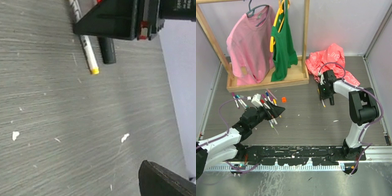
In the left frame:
Along the optical axis, point column 144, row 148 is offset behind point column 81, row 166 by 17.4 centimetres.
The picture puts point column 76, row 35 at a depth of 43.2 centimetres.
From the camera's viewpoint, the farther of point column 49, row 186 and point column 103, row 180 is point column 103, row 180.
From the viewpoint of this photo, point column 87, row 182 is 38.2 centimetres away.
In camera coordinates, point column 153, row 29 has a depth of 37.6 centimetres.
